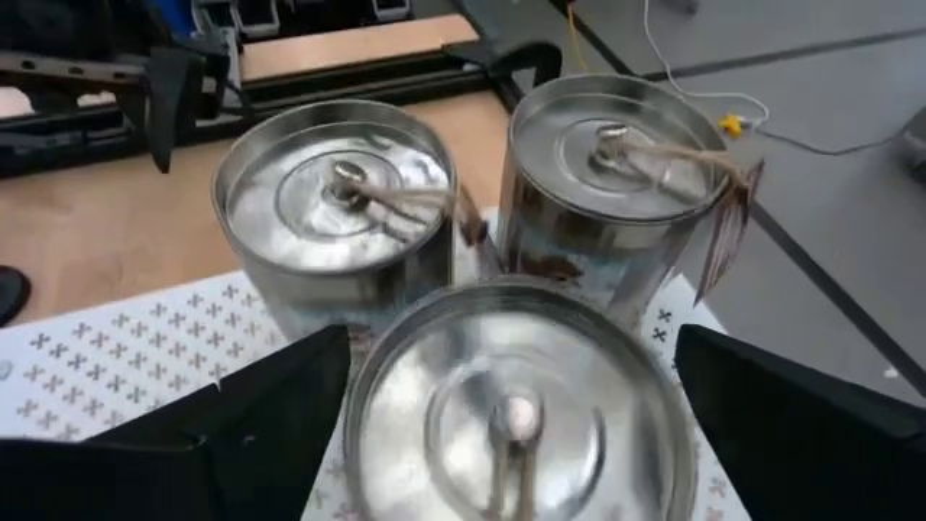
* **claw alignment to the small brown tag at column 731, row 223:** Right by 0.09 metres, up by 0.01 metres
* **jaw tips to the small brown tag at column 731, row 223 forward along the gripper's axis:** 0.07 metres
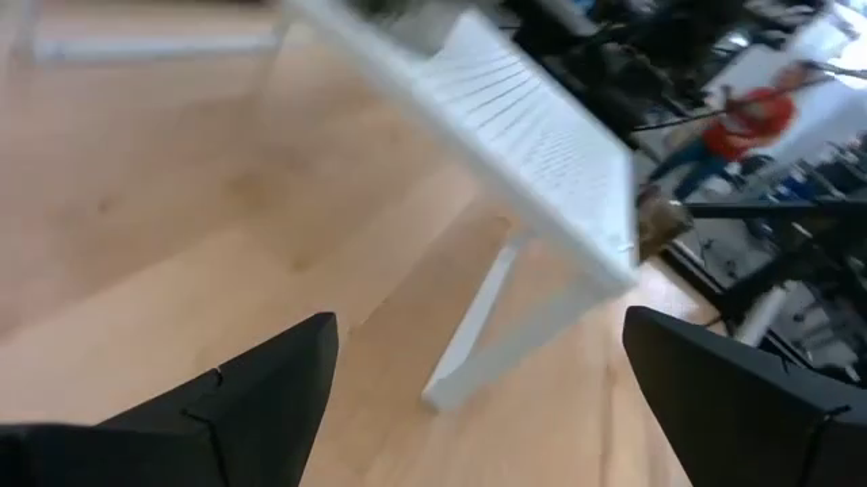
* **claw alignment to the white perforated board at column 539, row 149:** Right by 0.04 metres, up by 0.03 metres
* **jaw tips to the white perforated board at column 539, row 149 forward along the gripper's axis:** 0.12 metres
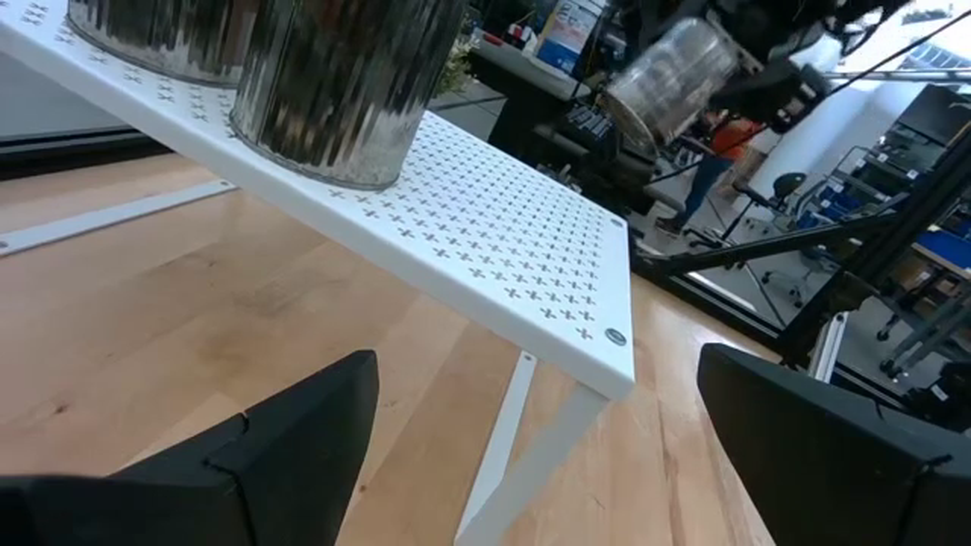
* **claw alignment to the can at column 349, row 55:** Left by 0.06 metres, up by 0.07 metres
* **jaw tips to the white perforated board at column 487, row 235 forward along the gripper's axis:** 0.13 metres
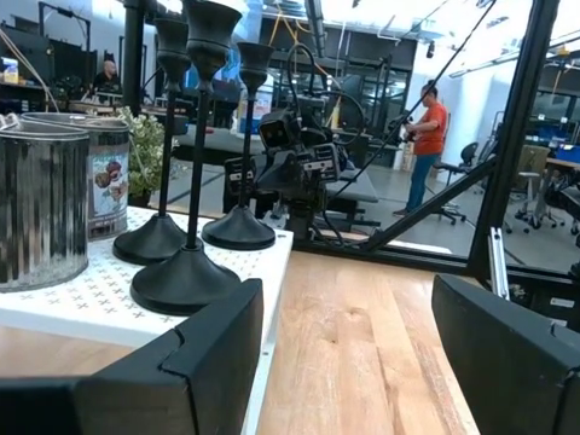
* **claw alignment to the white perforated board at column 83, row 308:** Left by 0.14 metres, down by 0.07 metres
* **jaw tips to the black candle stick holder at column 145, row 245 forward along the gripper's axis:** 0.17 metres
